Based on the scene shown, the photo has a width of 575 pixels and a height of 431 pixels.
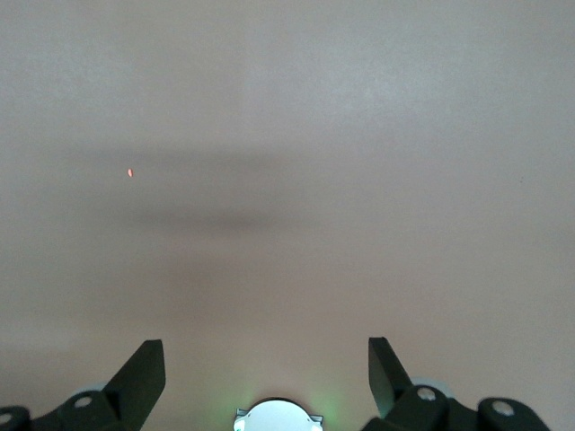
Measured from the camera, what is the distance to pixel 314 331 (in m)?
0.680

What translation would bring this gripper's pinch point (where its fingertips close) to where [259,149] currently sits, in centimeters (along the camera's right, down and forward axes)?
(-4.1, -17.3, 42.1)

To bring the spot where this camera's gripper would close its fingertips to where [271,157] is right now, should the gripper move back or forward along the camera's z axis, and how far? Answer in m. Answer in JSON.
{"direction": "forward", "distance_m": 0.424}

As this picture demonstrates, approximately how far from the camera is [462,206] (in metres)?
0.595

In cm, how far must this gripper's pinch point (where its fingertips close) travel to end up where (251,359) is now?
59.4

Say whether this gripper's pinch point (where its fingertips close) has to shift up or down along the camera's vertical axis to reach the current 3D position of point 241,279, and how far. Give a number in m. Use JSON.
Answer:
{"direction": "down", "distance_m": 0.059}

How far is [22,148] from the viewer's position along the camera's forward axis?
60.3 cm

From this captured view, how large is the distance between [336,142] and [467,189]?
23.8 cm

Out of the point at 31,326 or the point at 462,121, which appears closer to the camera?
the point at 462,121

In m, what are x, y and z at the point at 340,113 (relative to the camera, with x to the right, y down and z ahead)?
(0.083, -0.167, 0.562)

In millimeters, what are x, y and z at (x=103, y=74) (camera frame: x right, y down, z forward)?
(-303, -233, 561)

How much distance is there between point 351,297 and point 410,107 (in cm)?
35.1

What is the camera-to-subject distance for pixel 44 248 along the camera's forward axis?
65.7 centimetres

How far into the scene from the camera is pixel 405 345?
2.226 ft

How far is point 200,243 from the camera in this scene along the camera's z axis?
2.095ft

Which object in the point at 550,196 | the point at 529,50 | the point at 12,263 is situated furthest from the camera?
the point at 12,263

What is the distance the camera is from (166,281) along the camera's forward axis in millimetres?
665

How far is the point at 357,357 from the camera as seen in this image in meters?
0.693

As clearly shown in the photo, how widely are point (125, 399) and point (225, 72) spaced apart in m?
0.527

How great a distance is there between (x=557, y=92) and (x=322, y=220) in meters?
0.419

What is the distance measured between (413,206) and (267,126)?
0.284 meters

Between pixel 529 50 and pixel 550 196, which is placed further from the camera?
pixel 550 196

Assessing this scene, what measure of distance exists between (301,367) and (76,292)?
1.551ft

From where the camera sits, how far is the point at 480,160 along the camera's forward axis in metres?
0.572

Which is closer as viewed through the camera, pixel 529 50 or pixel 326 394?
pixel 529 50

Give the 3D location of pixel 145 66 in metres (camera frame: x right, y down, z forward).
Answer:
(-0.233, -0.242, 0.555)

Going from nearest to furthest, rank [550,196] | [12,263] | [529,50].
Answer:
[529,50] → [550,196] → [12,263]
